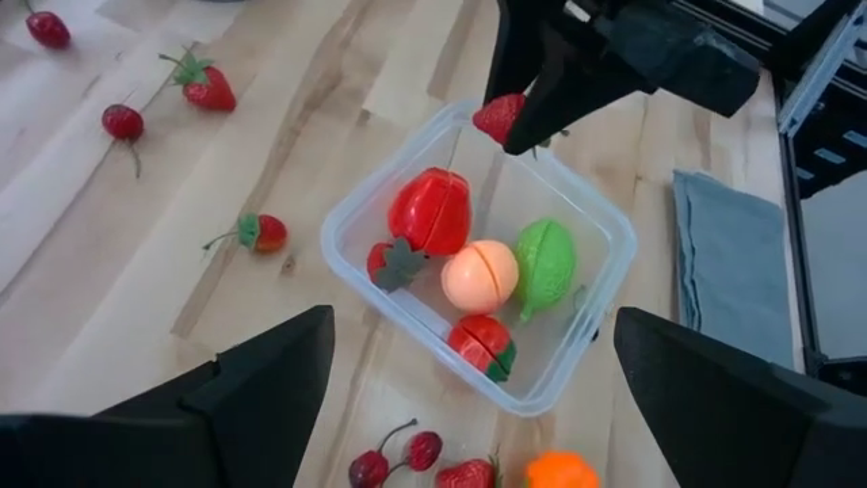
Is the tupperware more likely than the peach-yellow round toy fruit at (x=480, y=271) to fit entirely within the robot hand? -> no
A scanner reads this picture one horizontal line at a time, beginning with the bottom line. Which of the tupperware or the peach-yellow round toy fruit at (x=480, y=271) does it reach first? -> the peach-yellow round toy fruit
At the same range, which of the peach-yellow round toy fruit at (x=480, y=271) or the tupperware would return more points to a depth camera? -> the tupperware
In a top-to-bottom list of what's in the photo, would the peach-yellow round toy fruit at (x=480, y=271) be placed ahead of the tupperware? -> no
